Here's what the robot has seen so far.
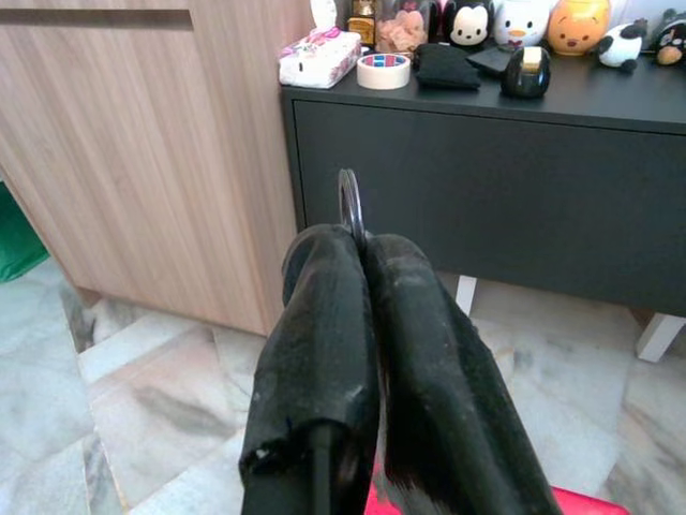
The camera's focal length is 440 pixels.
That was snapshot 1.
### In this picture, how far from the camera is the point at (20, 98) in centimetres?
Approx. 74.9 cm.

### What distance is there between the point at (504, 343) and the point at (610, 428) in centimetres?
Approx. 25.6 cm.

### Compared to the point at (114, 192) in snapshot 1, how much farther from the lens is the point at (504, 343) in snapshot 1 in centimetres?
Approx. 18.6 cm.

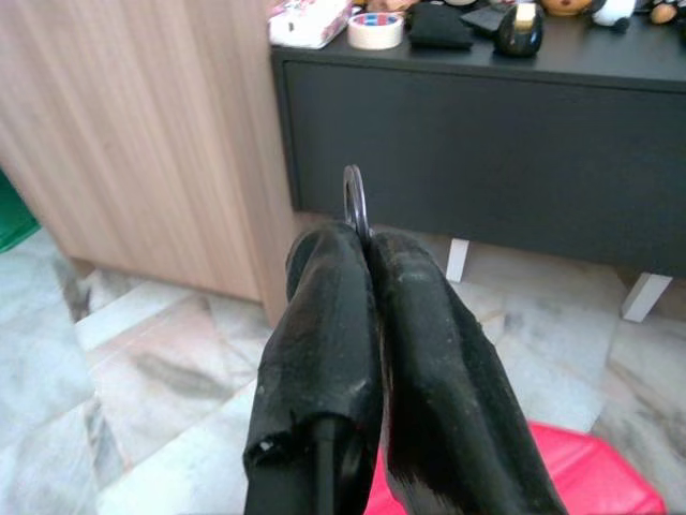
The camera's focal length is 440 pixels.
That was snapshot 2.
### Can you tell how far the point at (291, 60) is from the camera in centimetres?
Approx. 74.4 cm.

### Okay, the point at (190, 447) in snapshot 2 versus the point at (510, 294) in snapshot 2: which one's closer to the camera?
The point at (190, 447) in snapshot 2.

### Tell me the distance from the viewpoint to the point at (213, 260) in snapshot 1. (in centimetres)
Approx. 83.7 cm.

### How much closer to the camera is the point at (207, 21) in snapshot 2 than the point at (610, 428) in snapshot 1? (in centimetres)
25.3 cm.

